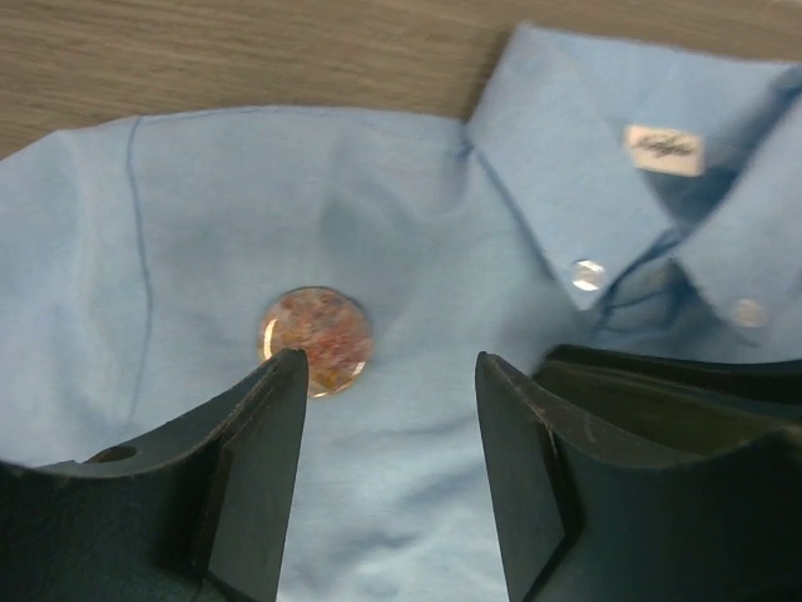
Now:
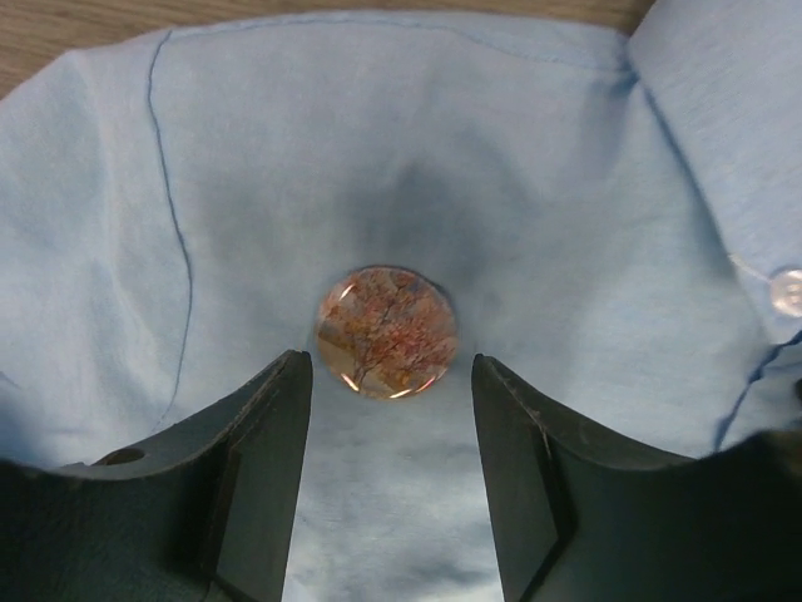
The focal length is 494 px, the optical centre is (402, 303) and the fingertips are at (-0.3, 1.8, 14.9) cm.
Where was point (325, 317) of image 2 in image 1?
[265, 332]
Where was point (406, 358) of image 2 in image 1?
[333, 359]
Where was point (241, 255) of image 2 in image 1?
[196, 283]
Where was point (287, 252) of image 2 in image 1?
[234, 279]
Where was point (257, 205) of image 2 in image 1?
[212, 240]
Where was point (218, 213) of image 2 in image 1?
[180, 249]
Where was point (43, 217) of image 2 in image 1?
[14, 264]
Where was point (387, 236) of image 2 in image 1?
[312, 262]
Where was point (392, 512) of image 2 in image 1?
[329, 496]
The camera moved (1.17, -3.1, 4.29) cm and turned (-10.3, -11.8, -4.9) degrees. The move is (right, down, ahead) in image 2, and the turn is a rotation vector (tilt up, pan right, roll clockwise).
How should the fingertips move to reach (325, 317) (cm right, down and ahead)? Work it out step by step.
Match in image 1: (265, 332)
Lens distortion: small
With the camera's turn undone = (265, 332) rotated by (10.3, 11.8, 4.9) degrees = (371, 236)
Parallax in y = 236 - 317 = -81 px
Pixels from centre = 236 - 303 = -67 px
Depth = (focal length * move down - pixels from centre * move ahead) / parallax = (494 * (-3.1) - (-67) * 4.29) / (-81) = (-1531.4 - (-287.43)) / (-81) = -1243.97 / (-81) = 15.4 cm
Right of the camera = (x - centre x) * depth / focal length = (325 - 402) * 15.4 / 494 = -2.4 cm
Down from the camera = (y - centre y) * depth / focal length = (317 - 303) * 15.4 / 494 = 0.4 cm
From the fingertips = (right, down, depth) - fingertips = (-2.4, 0.4, 15.4) - (-0.3, 1.8, 14.9) = (-2.1, -1.4, 0.5) cm
Between the fingers? maybe
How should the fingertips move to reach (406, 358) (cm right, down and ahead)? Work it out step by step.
Match in image 1: (333, 359)
Lens distortion: small
With the camera's turn undone = (333, 359) rotated by (10.3, 11.8, 4.9) degrees = (435, 268)
Parallax in y = 268 - 358 = -90 px
Pixels from centre = 268 - 303 = -35 px
Depth = (focal length * move down - pixels from centre * move ahead) / parallax = (494 * (-3.1) - (-35) * 4.29) / (-90) = (-1531.4 - (-150.15)) / (-90) = -1381.25 / (-90) = 15.3 cm
Right of the camera = (x - centre x) * depth / focal length = (406 - 402) * 15.3 / 494 = 0.1 cm
Down from the camera = (y - centre y) * depth / focal length = (358 - 303) * 15.3 / 494 = 1.7 cm
From the fingertips = (right, down, depth) - fingertips = (0.1, 1.7, 15.3) - (-0.3, 1.8, 14.9) = (0.4, -0.1, 0.4) cm
Between the fingers? yes
